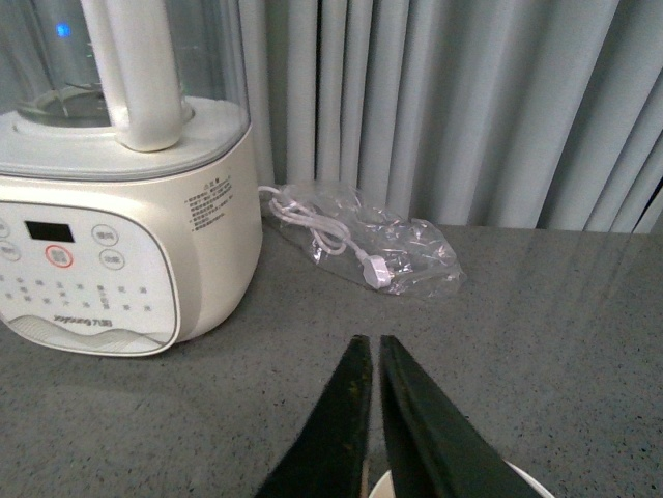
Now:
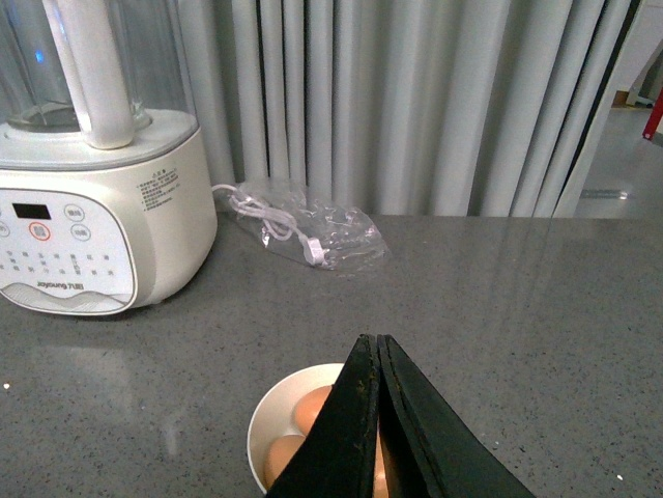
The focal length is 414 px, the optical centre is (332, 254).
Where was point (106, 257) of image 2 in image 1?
[142, 290]
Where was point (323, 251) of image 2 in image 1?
[390, 274]
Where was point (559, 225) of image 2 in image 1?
[647, 243]
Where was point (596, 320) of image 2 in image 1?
out of view
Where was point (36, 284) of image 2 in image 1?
[53, 318]
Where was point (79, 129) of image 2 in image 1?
[109, 123]
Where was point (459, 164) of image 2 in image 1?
[535, 169]
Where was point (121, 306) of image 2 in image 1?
[158, 347]
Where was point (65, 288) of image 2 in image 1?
[89, 325]
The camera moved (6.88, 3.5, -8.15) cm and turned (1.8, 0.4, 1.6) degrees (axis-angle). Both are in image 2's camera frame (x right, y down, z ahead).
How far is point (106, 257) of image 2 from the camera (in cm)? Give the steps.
Same point in image 1: (142, 290)
Lens distortion: small
With the camera's turn undone = (142, 290) rotated by (-1.8, -0.4, -1.6) degrees = (139, 309)
Shift in y = 309 − 257 = 52 px
Pixels from centre = 309 − 254 = 55 px
Depth = (focal length × move down − pixels from centre × move ahead) / shift = (414 × 3.5 − 55 × (-8.15)) / 52 = (1449 − (-448.25)) / 52 = 1897.25 / 52 = 36.5 cm
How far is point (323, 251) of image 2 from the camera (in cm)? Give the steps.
Same point in image 1: (390, 274)
Lens distortion: small
With the camera's turn undone = (390, 274) rotated by (-1.8, -0.4, -1.6) degrees = (388, 285)
Shift in x = 388 − 323 = 65 px
Pixels from centre = 388 − 332 = 56 px
Depth = (focal length × move right − pixels from centre × move ahead) / shift = (414 × 6.88 − 56 × (-8.15)) / 65 = (2848.32 − (-456.4)) / 65 = 3304.72 / 65 = 50.8 cm
